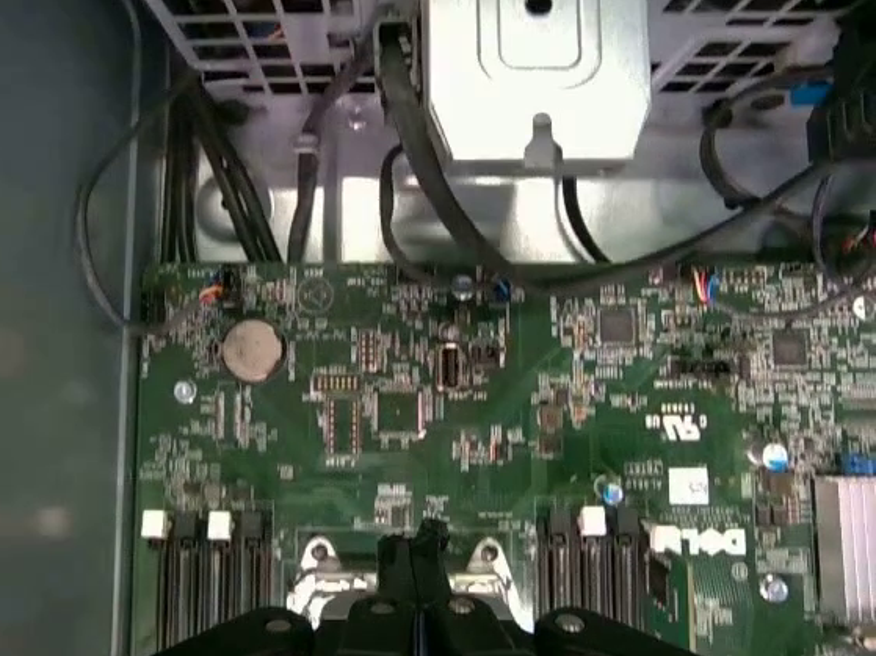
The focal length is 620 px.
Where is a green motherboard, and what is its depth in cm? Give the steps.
Pixel: (619, 446)
Opposite edges: (136, 457), (863, 469)
Size in the image = √((863 − 136)² + (469 − 457)²) = 727 px
Physical size ≈ 23.9 cm
Depth = focal length × physical size / size in the image = 620 × 23.9 / 727 = 20.4 cm
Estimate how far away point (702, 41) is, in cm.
18.7
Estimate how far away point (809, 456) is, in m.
0.206
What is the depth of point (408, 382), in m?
0.211
